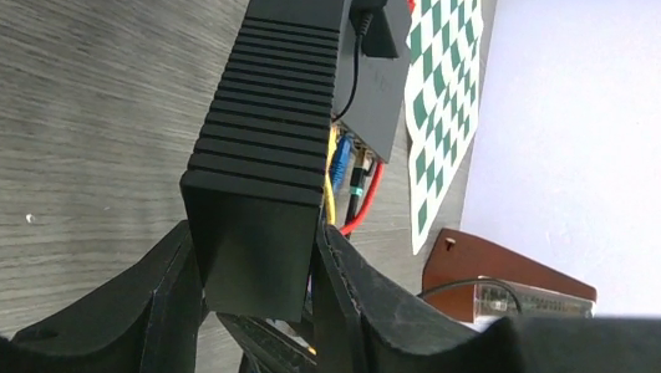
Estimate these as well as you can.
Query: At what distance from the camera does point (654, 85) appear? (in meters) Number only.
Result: 0.850
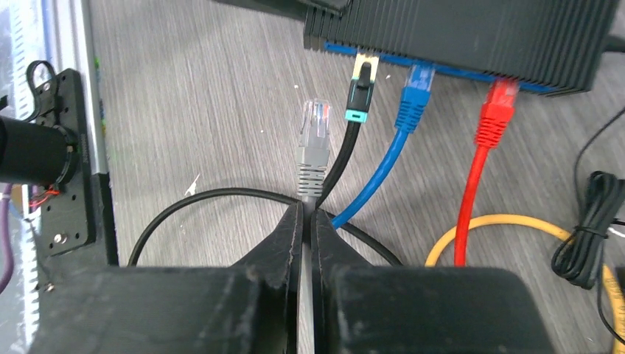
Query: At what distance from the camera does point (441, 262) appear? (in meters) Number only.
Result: 0.203
